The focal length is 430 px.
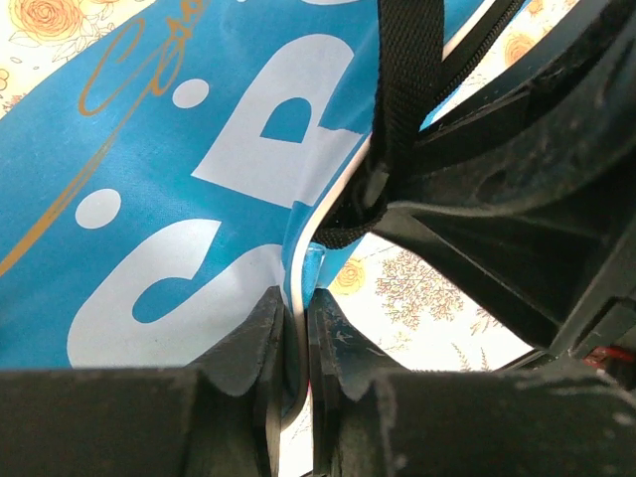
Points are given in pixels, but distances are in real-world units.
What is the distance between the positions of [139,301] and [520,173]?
13.0cm

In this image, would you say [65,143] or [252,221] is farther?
[65,143]

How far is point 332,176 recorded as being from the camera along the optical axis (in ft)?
0.42

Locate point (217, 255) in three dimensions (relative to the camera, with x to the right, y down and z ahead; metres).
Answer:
(-0.038, 0.007, 0.159)

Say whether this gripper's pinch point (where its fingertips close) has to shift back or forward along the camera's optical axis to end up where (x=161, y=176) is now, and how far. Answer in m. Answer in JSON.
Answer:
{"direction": "forward", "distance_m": 0.036}

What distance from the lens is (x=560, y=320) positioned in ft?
0.33

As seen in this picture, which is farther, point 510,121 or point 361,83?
point 361,83

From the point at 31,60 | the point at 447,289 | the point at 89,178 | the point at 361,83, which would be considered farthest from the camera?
the point at 447,289

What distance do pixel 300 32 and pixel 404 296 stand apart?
0.20m

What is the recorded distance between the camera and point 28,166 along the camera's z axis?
19.3cm

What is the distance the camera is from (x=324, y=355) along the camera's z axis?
8.6 cm

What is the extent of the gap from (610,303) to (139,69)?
22.8cm

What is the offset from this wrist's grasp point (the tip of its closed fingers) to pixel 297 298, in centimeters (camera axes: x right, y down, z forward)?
(0.0, -0.4, -3.1)

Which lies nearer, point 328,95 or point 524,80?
point 524,80

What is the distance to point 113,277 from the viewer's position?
0.527 ft

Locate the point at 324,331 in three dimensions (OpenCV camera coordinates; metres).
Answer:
(0.001, 0.022, 0.100)

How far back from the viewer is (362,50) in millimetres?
152

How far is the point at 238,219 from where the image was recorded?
0.542 feet

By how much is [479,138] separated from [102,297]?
5.43 inches

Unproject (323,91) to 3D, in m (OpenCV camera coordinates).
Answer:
(0.002, -0.058, 0.169)

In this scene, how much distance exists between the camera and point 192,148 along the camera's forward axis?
190 millimetres

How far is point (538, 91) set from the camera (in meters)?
0.09

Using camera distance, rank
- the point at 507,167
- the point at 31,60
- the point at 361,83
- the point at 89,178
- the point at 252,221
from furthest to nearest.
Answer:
1. the point at 31,60
2. the point at 89,178
3. the point at 252,221
4. the point at 361,83
5. the point at 507,167

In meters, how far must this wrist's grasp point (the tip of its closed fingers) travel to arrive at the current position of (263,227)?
0.03

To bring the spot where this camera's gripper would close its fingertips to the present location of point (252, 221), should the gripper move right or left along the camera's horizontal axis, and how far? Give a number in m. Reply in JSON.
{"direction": "left", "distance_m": 0.019}

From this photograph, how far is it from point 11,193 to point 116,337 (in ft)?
0.32

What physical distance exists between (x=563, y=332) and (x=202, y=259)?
118mm
